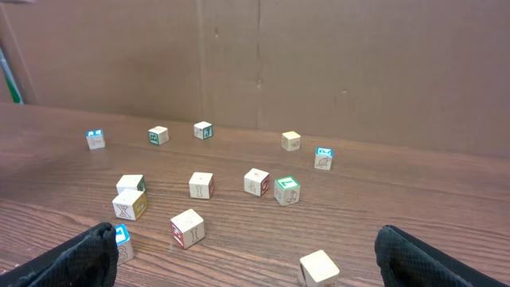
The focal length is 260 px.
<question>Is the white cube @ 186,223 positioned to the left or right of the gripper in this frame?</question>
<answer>left</answer>
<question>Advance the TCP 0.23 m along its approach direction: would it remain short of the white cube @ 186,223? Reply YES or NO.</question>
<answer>NO</answer>
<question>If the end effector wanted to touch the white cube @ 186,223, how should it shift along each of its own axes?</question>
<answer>0.081 m left / 0.149 m down / 0.173 m forward</answer>
